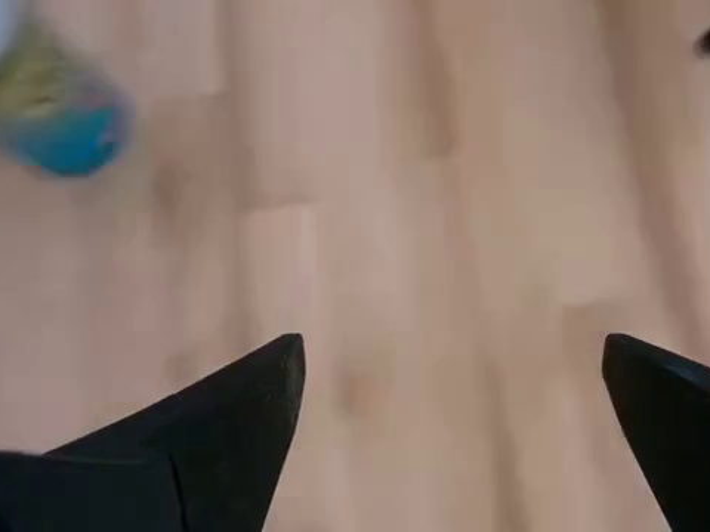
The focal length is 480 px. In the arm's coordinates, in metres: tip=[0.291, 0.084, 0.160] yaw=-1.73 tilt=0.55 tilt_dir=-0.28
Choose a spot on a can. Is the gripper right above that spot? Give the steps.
Can: pixel (30, 96)
Going straight down, the gripper lands at: (414, 355)
Gap right in the picture ≈ -0.177 m
Gap up in the picture ≈ 0.113 m
Picture right, in the arm's axes = (cos(yaw), sin(yaw)) = (cos(-1.73), sin(-1.73)) = (-0.159, -0.987)
Picture up, in the arm's axes = (-sin(yaw), cos(yaw)) = (0.987, -0.159)
Move = gap right × picture right + gap up × picture up = -0.177 × (-0.159, -0.987) + 0.113 × (0.987, -0.159) = (0.140, 0.157) m
Goal = tip + move = (0.291, 0.084) + (0.140, 0.157) = (0.431, 0.241) m
Distance to move = √(0.140² + 0.157²) = 0.210 m
Lined up (within 0.02 m)? 0.210 ≥ 0.02, so no
